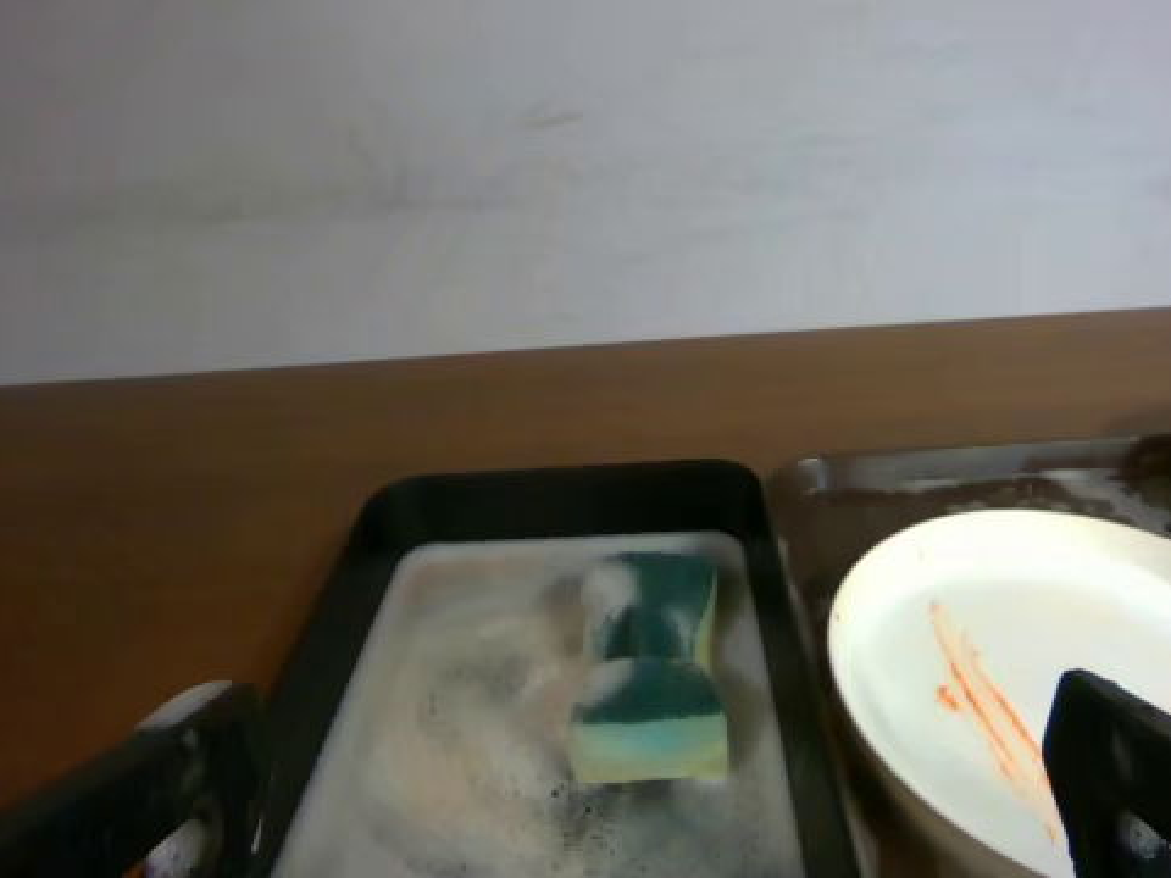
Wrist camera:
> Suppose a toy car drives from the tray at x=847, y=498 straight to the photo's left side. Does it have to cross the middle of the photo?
Yes.
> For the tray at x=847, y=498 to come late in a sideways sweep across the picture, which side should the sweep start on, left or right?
Left.
